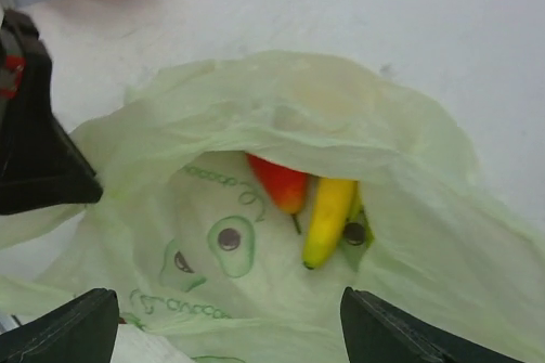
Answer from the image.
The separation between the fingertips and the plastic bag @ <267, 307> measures 0.252 metres.
